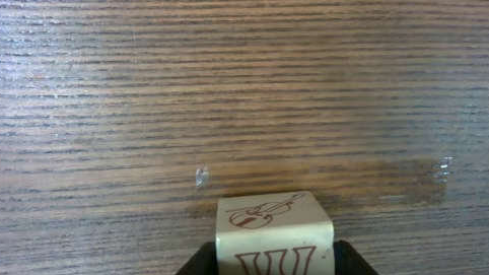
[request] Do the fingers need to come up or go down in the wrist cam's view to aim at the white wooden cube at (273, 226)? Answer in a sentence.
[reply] Shift up.
